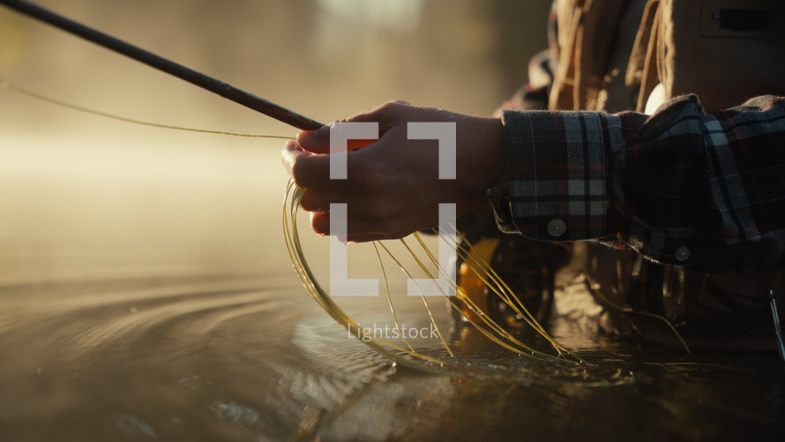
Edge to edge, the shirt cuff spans 3.7 inches.
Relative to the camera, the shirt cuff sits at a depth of 21.2 inches.
